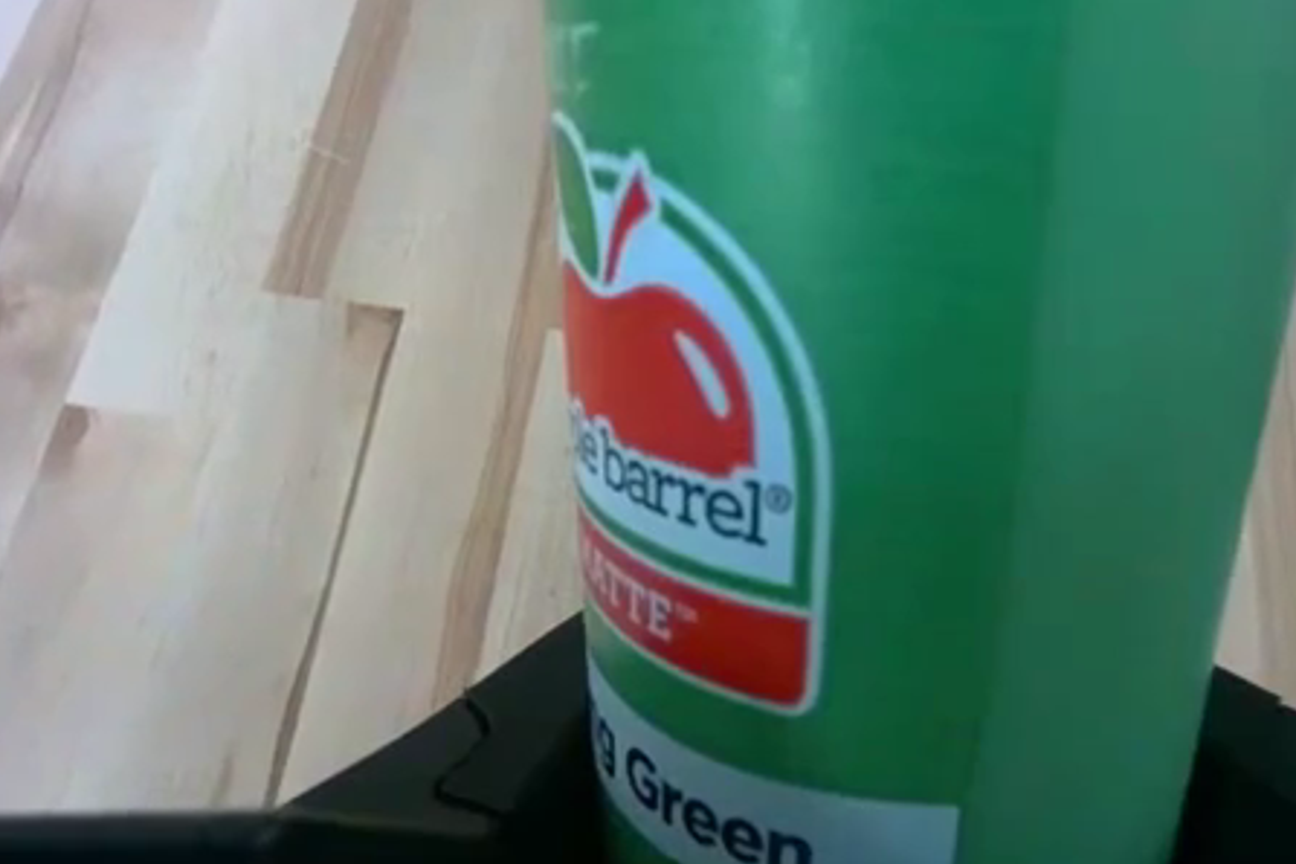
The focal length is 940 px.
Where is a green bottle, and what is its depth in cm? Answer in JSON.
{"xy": [943, 143], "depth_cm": 4.5}
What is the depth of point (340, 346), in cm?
27.9
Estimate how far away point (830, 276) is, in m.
0.05
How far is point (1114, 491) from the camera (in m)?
0.05
